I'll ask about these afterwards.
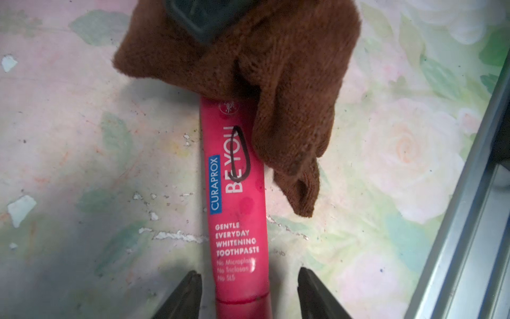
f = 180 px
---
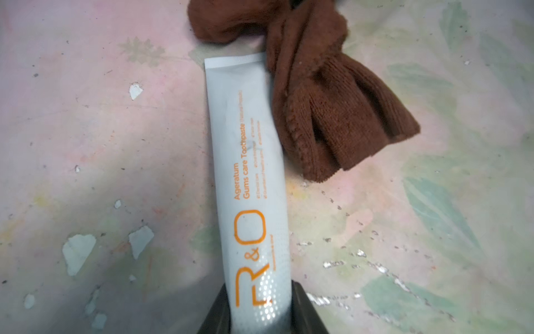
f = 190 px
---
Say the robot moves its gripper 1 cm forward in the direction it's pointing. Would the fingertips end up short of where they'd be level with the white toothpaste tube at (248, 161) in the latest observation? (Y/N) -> Y
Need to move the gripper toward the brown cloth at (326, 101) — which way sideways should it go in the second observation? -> right
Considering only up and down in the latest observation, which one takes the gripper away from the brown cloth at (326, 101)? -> down
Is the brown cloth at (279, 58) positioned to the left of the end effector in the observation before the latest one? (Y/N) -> N
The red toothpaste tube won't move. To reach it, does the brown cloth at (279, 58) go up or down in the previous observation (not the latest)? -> down
